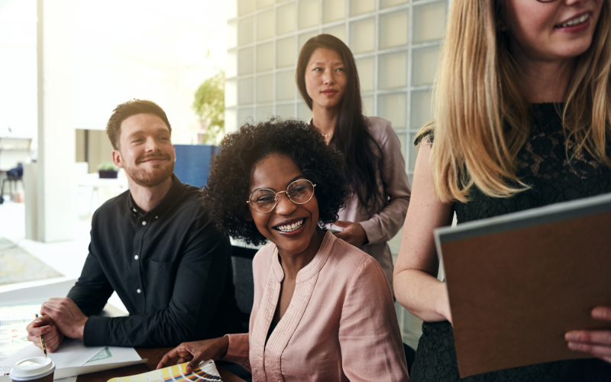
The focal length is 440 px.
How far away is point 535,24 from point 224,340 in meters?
1.04

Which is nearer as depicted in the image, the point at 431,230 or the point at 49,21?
the point at 431,230

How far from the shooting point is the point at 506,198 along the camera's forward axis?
725mm

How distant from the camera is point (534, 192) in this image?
2.36 ft

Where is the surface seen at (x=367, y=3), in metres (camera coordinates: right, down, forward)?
(0.38, -1.14, 2.66)

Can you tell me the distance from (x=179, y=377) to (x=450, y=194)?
28.9 inches

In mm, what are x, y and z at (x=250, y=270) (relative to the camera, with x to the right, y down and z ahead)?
(-195, 282, 1556)

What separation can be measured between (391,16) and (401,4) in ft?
0.31

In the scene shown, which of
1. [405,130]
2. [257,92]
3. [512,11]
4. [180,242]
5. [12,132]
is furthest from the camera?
[12,132]

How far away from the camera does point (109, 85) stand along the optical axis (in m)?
11.4

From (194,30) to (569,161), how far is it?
16.8 ft

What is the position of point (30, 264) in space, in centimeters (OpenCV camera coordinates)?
(-301, 81, 477)

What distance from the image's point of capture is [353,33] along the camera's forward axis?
109 inches

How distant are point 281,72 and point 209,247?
2.05 meters

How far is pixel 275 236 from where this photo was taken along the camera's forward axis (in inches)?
44.9

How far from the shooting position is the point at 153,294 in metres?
1.51

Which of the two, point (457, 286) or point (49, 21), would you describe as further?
point (49, 21)

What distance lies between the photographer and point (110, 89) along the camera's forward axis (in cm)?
1147

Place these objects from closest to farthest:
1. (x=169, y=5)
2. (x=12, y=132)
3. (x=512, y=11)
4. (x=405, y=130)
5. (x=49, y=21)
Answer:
(x=512, y=11)
(x=405, y=130)
(x=49, y=21)
(x=169, y=5)
(x=12, y=132)

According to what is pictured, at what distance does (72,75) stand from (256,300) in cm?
596

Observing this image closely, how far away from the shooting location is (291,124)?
4.15ft

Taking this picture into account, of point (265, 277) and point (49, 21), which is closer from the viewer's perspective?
point (265, 277)

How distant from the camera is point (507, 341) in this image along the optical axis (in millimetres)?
569
